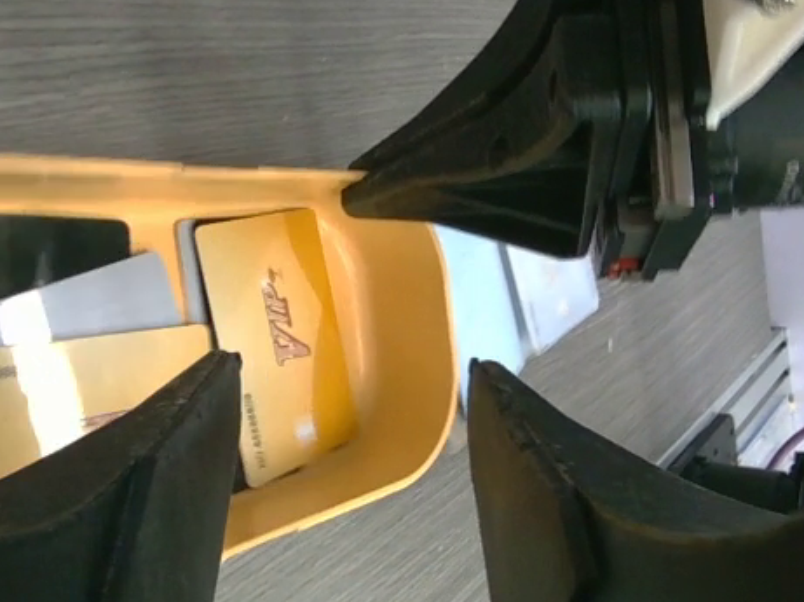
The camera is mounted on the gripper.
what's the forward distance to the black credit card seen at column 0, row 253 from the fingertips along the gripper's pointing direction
4.5 cm forward.
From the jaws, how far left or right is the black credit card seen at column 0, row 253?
9.0 cm to the left, more or less.
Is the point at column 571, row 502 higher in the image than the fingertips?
No.
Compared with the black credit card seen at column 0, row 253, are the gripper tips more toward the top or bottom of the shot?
The gripper tips are nearer the bottom of the shot than the black credit card seen at column 0, row 253.
